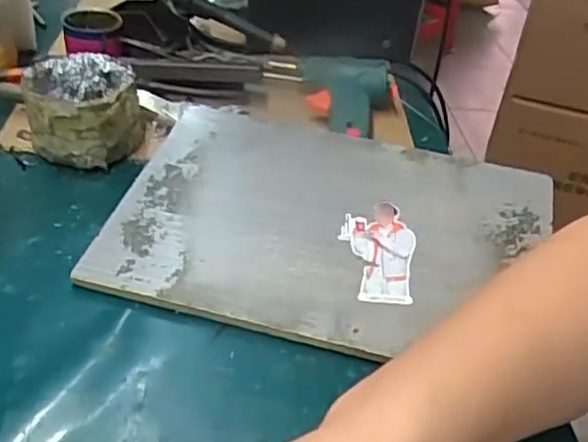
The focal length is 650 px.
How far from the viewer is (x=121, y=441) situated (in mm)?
336

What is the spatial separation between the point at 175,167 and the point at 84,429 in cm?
21.0

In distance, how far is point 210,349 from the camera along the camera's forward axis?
39.3 centimetres

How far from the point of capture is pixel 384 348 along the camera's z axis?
385mm

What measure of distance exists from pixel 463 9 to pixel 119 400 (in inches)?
101.67

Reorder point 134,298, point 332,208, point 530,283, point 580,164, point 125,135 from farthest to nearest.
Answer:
point 580,164, point 125,135, point 332,208, point 134,298, point 530,283

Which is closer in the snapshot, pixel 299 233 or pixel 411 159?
pixel 299 233

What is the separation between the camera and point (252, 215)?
0.461 m

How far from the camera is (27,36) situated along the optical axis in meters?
0.631

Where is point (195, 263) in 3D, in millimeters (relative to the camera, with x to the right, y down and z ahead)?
(-64, 27, 427)

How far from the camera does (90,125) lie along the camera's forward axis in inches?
19.38

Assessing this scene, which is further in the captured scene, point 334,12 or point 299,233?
point 334,12

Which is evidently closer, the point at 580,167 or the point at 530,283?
the point at 530,283

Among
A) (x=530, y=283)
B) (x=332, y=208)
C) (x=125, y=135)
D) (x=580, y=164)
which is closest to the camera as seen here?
(x=530, y=283)

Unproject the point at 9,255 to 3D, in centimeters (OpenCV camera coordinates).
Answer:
(-18.8, 2.3, 43.7)

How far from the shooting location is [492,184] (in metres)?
0.489

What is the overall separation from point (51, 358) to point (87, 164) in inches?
7.39

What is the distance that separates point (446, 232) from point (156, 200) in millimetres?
205

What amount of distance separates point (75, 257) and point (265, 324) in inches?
5.56

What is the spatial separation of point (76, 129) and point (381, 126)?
11.09 inches

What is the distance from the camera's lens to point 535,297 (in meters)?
0.317

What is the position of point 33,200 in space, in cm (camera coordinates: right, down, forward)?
(-18.9, -1.5, 48.1)

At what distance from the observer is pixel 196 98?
1.936 ft
